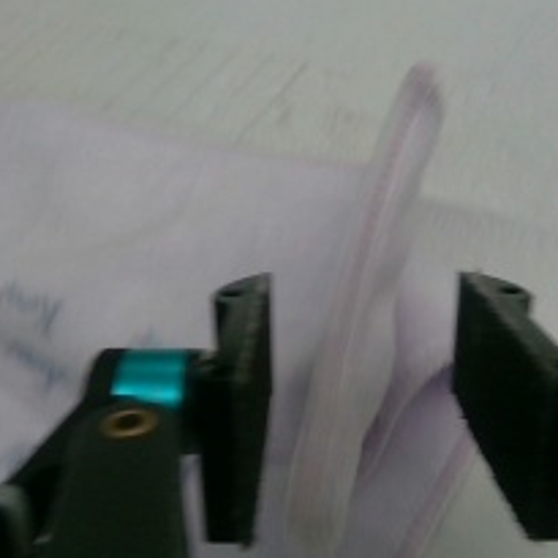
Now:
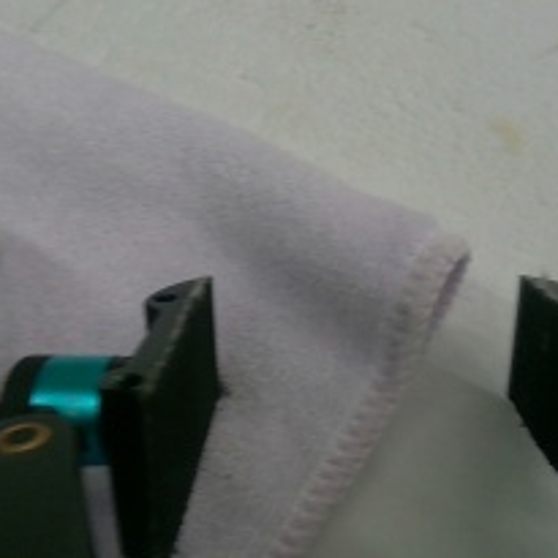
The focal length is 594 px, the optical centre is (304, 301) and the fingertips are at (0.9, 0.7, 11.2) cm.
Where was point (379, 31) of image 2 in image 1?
[469, 155]
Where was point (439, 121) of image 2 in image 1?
[524, 226]
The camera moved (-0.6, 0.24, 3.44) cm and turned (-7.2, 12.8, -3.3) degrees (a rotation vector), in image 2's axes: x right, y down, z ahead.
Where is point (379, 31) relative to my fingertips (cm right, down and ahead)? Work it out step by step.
In image 1: (469, 155)
Lens distortion: small
Corrected for the turn = (469, 155) rotated by (7.2, -12.8, 3.3) degrees = (346, 86)
Parallax in y = 86 - 31 = 55 px
Pixels from centre = 86 - 301 = -215 px
Depth = (focal length * move down - pixels from centre * move ahead) / parallax = (594 * 0.24 - (-215) * 3.44) / 55 = (142.56 - (-739.6)) / 55 = 882.16 / 55 = 16.0 cm
Right of the camera = (x - centre x) * depth / focal length = (379 - 304) * 16.0 / 594 = 2.0 cm
Down from the camera = (y - centre y) * depth / focal length = (31 - 301) * 16.0 / 594 = -7.3 cm
Offset = (right, down, depth) - fingertips = (2.0, -7.3, 16.0) - (0.9, 0.7, 11.2) = (1.1, -8.0, 4.8) cm
Between the fingers? no
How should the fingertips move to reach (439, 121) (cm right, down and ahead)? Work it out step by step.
In image 1: (524, 226)
Lens distortion: small
Corrected for the turn = (524, 226) rotated by (7.2, -12.8, 3.3) degrees = (391, 163)
Parallax in x = 391 - 439 = -48 px
Pixels from centre = 391 - 304 = 87 px
Depth = (focal length * move right - pixels from centre * move ahead) / parallax = (594 * (-0.6) - 87 * 3.44) / (-48) = (-356.4 - 299.28) / (-48) = -655.68 / (-48) = 13.7 cm
Right of the camera = (x - centre x) * depth / focal length = (439 - 304) * 13.7 / 594 = 3.1 cm
Down from the camera = (y - centre y) * depth / focal length = (121 - 301) * 13.7 / 594 = -4.2 cm
Offset = (right, down, depth) - fingertips = (3.1, -4.2, 13.7) - (0.9, 0.7, 11.2) = (2.2, -4.9, 2.5) cm
Between the fingers? no
